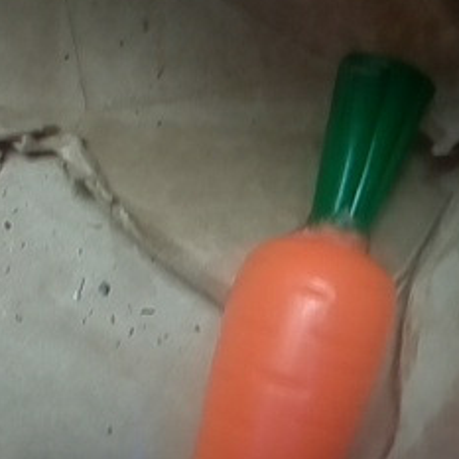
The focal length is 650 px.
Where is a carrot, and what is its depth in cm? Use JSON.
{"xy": [308, 318], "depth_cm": 11.0}
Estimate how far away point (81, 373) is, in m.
0.131
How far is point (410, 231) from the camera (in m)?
0.134
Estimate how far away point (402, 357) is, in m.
0.131
